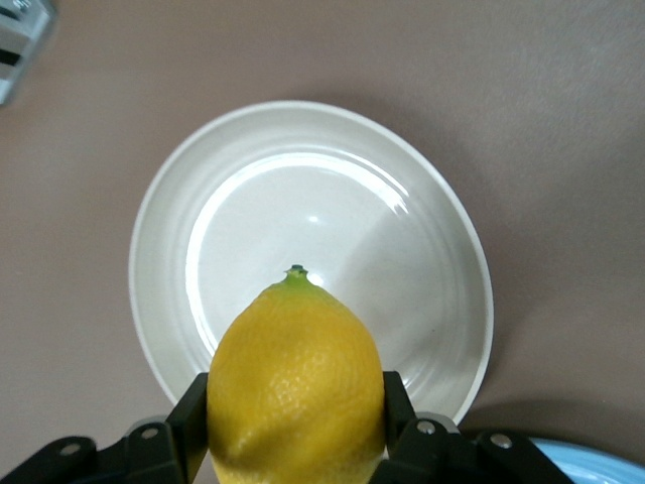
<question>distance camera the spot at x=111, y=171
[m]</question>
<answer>0.262 m</answer>
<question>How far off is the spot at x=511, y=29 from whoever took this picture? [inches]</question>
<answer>6.8 in</answer>
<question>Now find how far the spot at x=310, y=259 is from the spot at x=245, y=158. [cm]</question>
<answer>6.3 cm</answer>
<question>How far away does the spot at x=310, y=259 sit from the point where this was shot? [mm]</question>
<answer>208 mm</answer>
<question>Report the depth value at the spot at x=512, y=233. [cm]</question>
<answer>18.3 cm</answer>
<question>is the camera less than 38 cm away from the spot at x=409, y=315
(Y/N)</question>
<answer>Y</answer>
